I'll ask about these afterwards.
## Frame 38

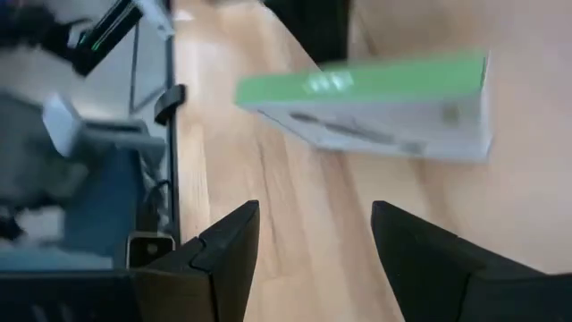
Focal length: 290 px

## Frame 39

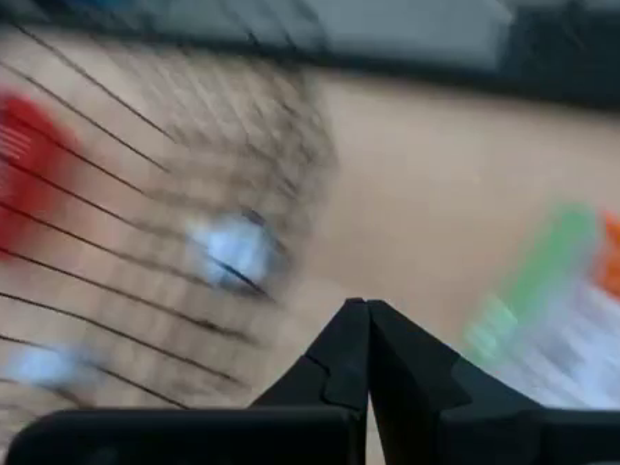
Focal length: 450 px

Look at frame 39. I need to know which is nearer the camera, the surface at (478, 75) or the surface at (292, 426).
The surface at (292, 426)

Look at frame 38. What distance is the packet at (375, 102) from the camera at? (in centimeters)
11.2 cm

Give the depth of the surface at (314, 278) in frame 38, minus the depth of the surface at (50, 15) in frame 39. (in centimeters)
-33.7 cm

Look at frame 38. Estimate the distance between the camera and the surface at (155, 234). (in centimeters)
26.6 cm

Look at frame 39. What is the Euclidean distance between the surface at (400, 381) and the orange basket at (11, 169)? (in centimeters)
41.5 cm

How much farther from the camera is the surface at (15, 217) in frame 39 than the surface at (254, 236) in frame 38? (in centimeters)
30.2 cm

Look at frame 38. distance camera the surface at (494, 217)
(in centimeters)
14.8 cm

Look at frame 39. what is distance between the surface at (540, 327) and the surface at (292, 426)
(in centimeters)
24.9 cm

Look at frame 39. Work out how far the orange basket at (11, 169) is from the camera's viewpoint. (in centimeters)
38.2 cm

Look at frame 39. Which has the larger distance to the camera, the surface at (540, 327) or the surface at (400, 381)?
The surface at (540, 327)

